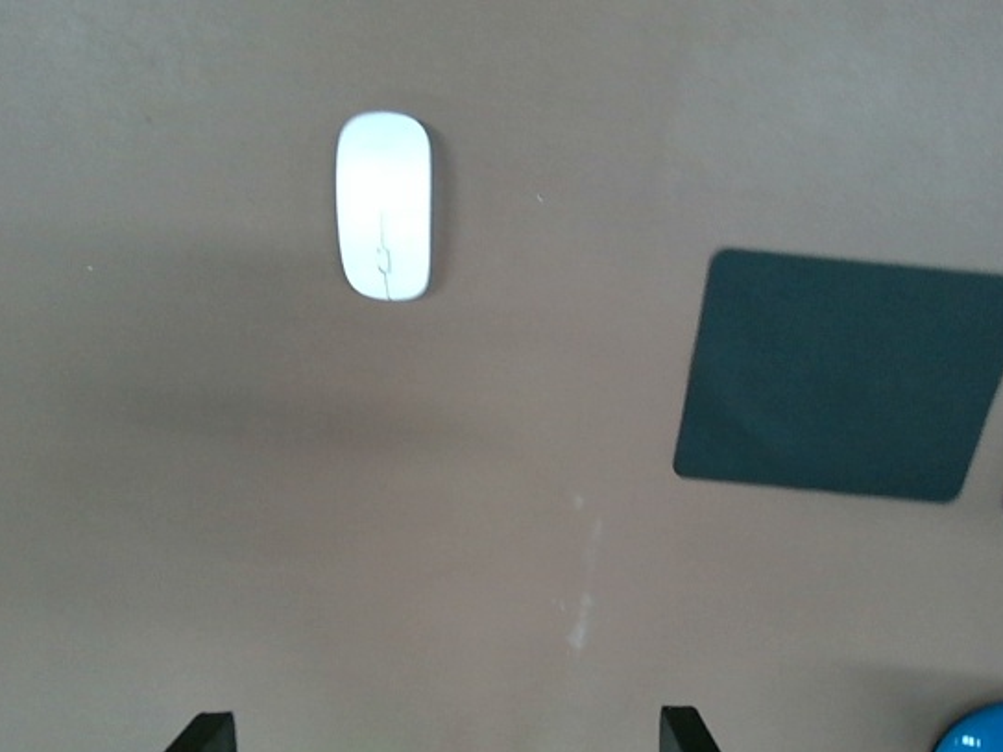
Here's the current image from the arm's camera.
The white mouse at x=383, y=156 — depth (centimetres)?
Roughly 43.8 cm.
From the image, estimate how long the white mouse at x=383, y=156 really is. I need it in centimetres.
11.5 cm end to end.
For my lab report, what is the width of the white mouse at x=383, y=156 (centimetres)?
Close to 5.9 cm.
